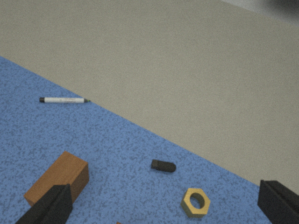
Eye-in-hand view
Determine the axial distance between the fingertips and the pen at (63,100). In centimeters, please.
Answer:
I'd say 30.6 centimeters.
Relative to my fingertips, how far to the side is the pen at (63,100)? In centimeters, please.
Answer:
Best guess: 18.6 centimeters left.
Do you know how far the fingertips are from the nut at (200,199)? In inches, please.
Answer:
9.3 inches.
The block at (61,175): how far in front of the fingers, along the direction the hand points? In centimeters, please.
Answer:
12.8 centimeters or so.
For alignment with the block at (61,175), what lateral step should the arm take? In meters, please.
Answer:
Close to 0.122 meters left.
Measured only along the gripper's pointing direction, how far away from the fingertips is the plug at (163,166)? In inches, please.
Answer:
The plug at (163,166): 8.1 inches.
